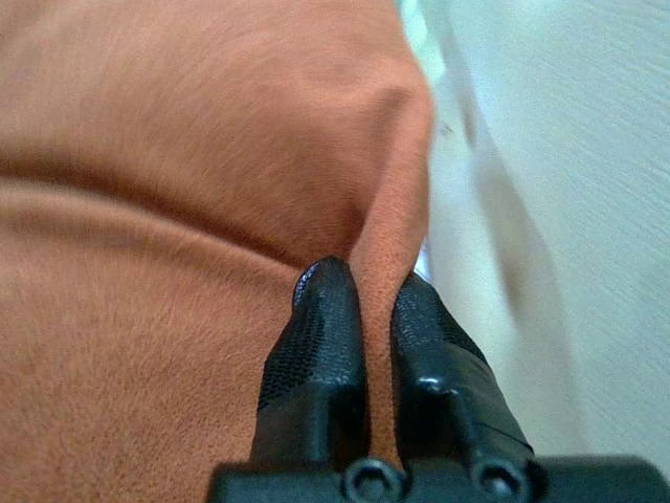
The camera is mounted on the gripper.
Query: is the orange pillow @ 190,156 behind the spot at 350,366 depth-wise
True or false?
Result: True.
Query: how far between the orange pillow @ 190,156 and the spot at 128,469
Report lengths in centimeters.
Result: 6.4 centimeters.
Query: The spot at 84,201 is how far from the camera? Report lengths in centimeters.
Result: 9.4 centimeters.
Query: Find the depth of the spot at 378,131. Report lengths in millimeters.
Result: 98 millimeters.
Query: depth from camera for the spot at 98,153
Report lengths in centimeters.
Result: 9.5 centimeters.
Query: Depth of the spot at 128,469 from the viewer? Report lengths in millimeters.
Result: 78 millimeters.
